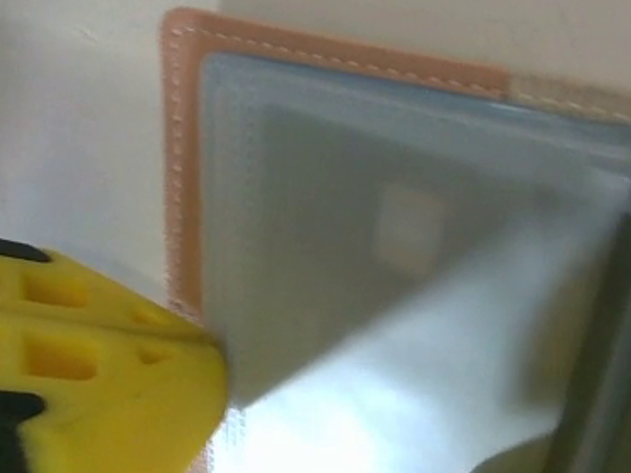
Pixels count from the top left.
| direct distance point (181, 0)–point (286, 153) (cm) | 3.7 |
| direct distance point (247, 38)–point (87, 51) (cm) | 4.3 |
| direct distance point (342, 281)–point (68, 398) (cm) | 4.0 |
